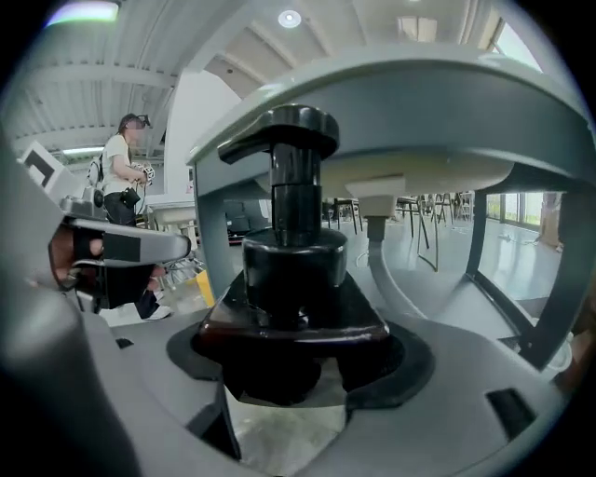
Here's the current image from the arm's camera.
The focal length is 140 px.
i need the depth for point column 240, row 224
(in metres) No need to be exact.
1.4 m
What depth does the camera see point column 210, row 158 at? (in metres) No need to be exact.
0.2 m
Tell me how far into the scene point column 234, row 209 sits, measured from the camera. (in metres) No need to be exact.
1.4 m
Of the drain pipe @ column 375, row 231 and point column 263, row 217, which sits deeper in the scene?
point column 263, row 217
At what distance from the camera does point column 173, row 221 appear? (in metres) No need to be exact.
0.7 m
